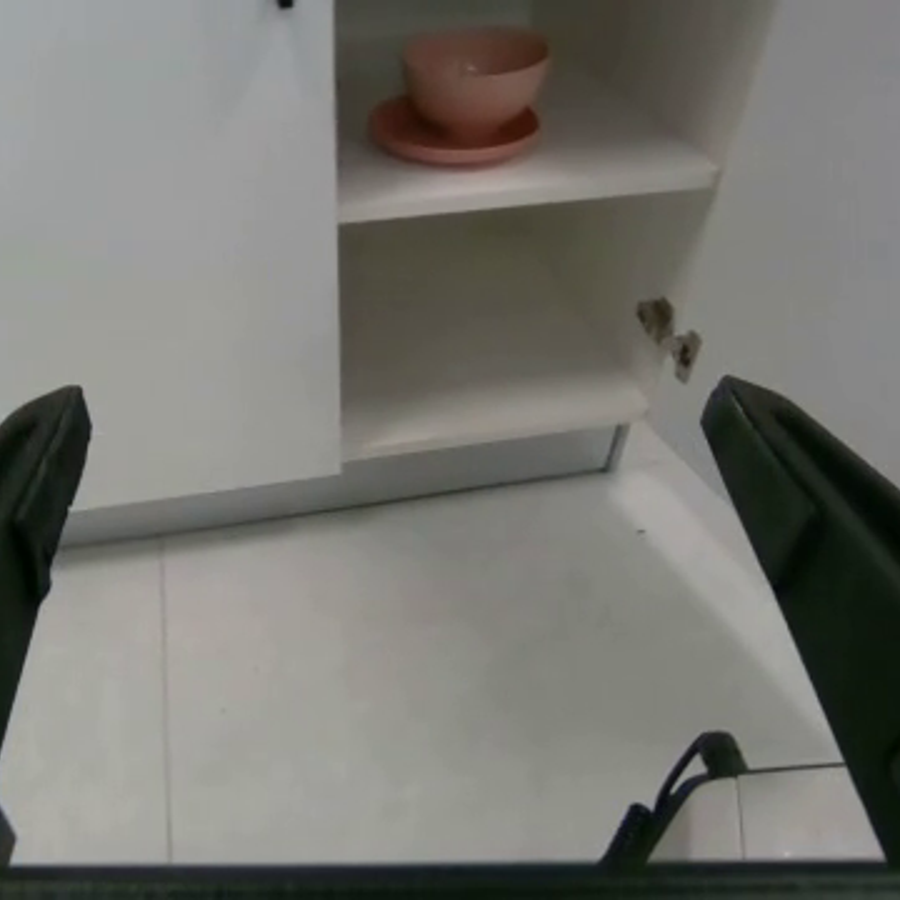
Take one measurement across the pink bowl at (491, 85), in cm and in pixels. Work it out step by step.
Physical span ≈ 12.5 cm
Edges: (408, 85), (541, 85)
Span in pixels = 541 − 408 = 133 px
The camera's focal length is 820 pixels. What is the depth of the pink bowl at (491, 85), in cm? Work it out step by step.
Depth = focal length × physical span ÷ span in pixels = 820 × 12.5 ÷ 133 = 77.1 cm
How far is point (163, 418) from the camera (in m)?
0.80
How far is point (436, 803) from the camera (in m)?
0.74
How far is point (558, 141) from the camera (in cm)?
80.9
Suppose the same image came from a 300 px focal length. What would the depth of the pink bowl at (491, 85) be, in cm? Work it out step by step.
Depth = focal length × physical span ÷ span in pixels = 300 × 12.5 ÷ 133 = 28.2 cm
